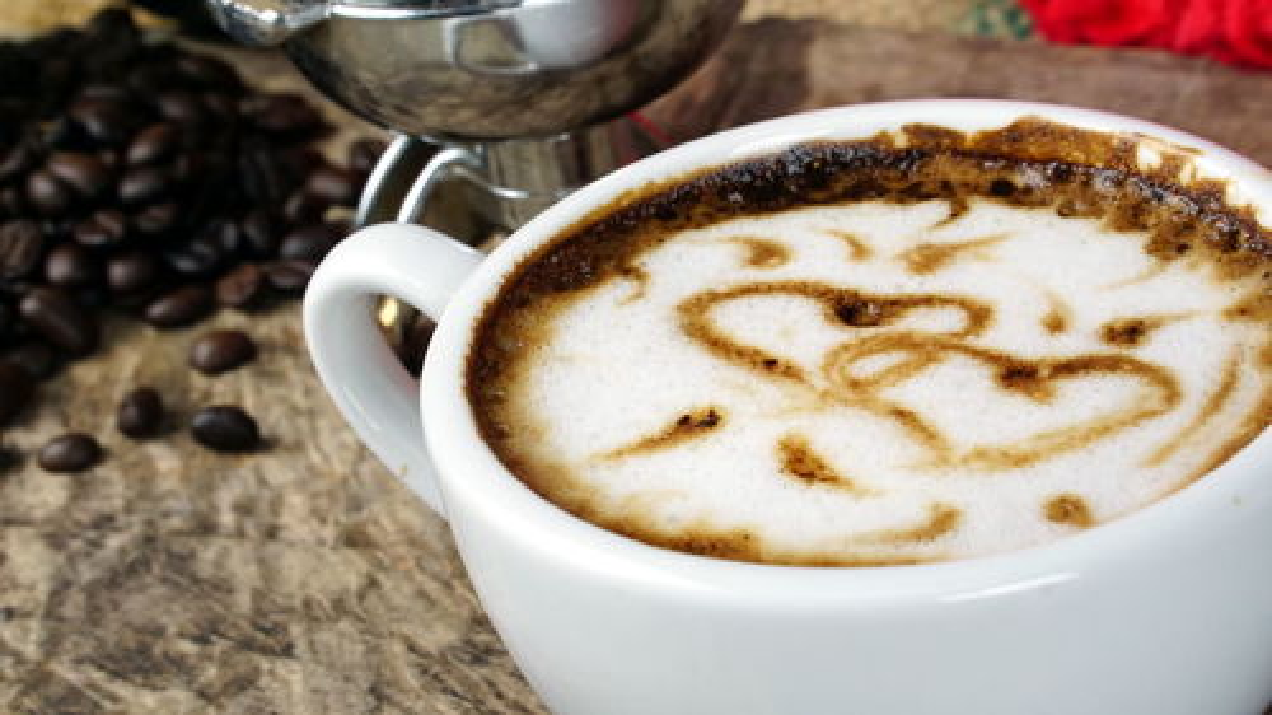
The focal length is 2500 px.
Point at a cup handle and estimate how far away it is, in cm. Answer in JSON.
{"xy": [367, 347], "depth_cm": 28.4}
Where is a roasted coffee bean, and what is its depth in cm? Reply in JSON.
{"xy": [59, 319], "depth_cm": 36.0}
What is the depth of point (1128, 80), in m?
0.365
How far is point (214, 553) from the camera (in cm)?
31.6
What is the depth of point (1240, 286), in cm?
25.7
